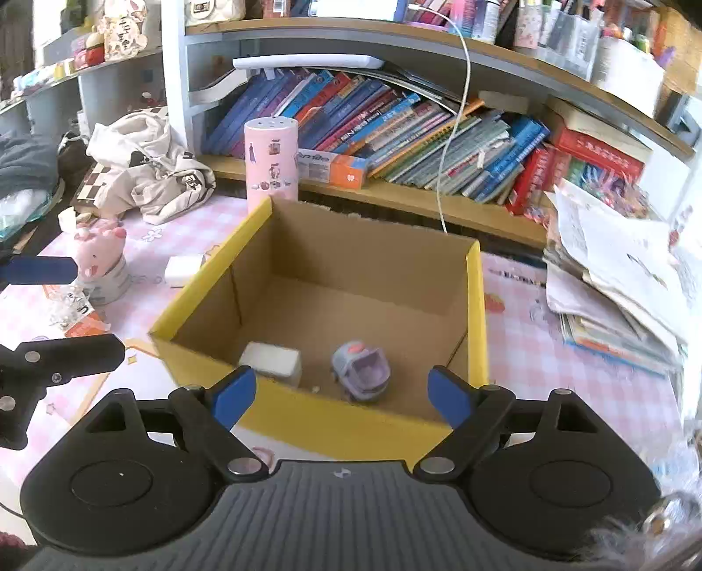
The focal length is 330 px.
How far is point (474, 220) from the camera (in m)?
0.513
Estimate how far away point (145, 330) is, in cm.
34.8
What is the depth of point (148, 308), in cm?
37.3
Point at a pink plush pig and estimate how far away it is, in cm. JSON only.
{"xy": [99, 251], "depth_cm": 31.4}
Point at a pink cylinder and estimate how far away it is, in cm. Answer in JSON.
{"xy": [272, 163], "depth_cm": 44.3}
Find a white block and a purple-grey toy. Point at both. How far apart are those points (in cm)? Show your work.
White block: at (272, 361), depth ~ 28.7 cm
Purple-grey toy: at (361, 369), depth ~ 29.5 cm
Gap in the image plane ~ 8.1 cm
Depth gap = 29.5 - 28.7 = 0.8 cm
Distance = sqrt(gap in the image plane**2 + depth gap**2) = sqrt(8.1**2 + 0.8**2) = 8.1 cm
